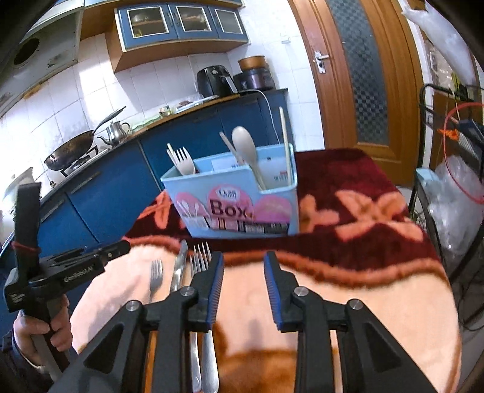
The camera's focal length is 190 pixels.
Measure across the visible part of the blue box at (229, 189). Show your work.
True size ≈ 12.8 cm
Edge pixels: (225, 153), (236, 238)
Apparent size = √((236 − 225)² + (238 − 153)²) = 86 px
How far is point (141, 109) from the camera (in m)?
1.00
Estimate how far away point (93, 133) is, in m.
0.63
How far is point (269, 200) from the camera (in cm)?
22.6
